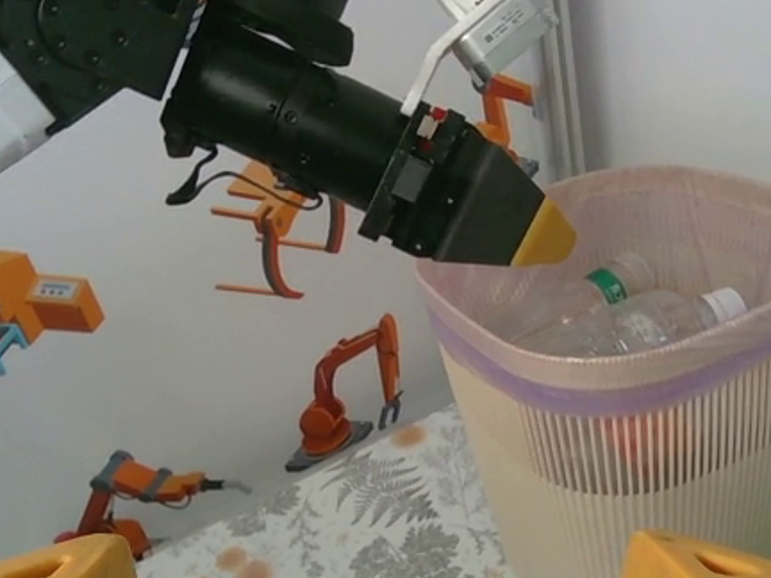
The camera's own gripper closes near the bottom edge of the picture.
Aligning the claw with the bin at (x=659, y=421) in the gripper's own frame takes 152 millimetres right and 147 millimetres down.
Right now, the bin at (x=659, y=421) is 322 millimetres from the gripper tips.
